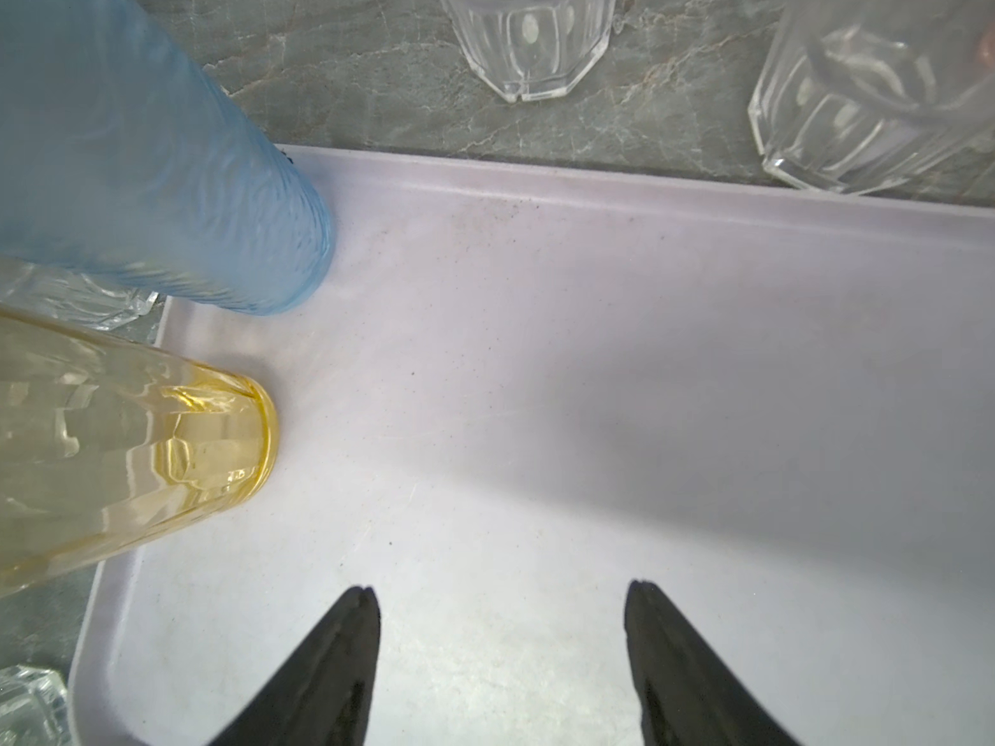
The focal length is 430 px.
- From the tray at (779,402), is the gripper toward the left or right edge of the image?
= left
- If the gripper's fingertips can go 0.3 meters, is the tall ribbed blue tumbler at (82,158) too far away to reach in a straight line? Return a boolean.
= False
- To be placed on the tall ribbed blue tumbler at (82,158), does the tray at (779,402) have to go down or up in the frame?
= up
